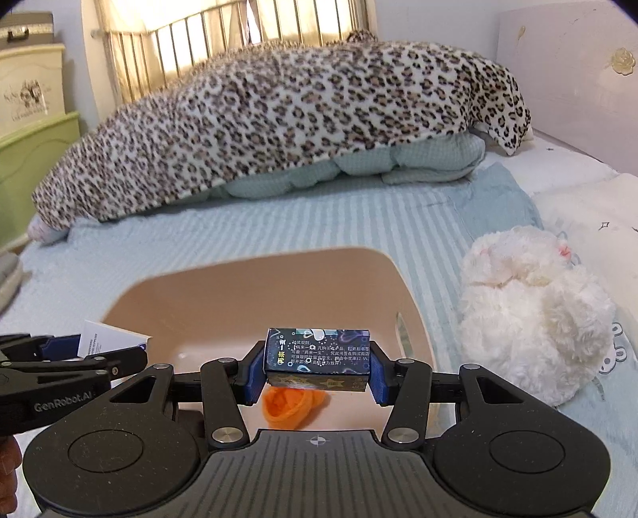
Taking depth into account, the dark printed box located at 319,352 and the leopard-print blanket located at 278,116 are 605 mm apart.
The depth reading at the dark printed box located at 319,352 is 122 mm.
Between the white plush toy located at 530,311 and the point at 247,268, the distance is 277 mm.
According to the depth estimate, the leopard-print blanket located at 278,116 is 578 mm from the camera.
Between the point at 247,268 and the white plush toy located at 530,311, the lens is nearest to the white plush toy located at 530,311.
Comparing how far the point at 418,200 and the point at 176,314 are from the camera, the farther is the point at 418,200.
